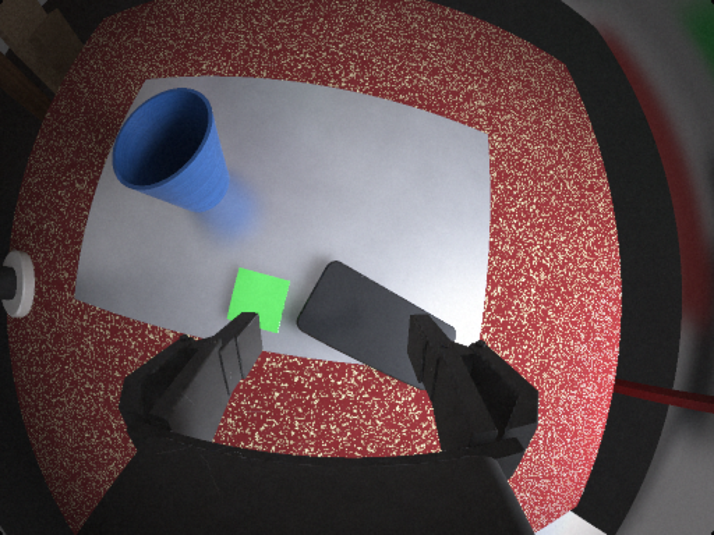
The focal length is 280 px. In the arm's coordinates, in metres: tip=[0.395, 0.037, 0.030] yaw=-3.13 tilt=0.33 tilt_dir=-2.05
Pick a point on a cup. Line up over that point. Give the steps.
Cup: at (169, 146)
Going straight down, the gripper lands at: (323, 318)
Offset right in the picture ≈ -0.147 m
Offset up in the picture ≈ 0.148 m
Picture right, in the arm's axes = (cos(yaw), sin(yaw)) = (cos(-3.13), sin(-3.13)) = (-1.000, -0.012)
Picture up, in the arm's axes = (-sin(yaw), cos(yaw)) = (0.012, -1.000)
Move = offset right × picture right + offset up × picture up = -0.147 × (-1.000, -0.012) + 0.148 × (0.012, -1.000) = (0.149, -0.146) m
New position = tip + move = (0.395, 0.037) + (0.149, -0.146) = (0.544, -0.109) m
Length of the move = √(0.149² + (-0.146)²) = 0.209 m
Lined up to begin with (within 0.02 m)? 0.209 ≥ 0.02, so no
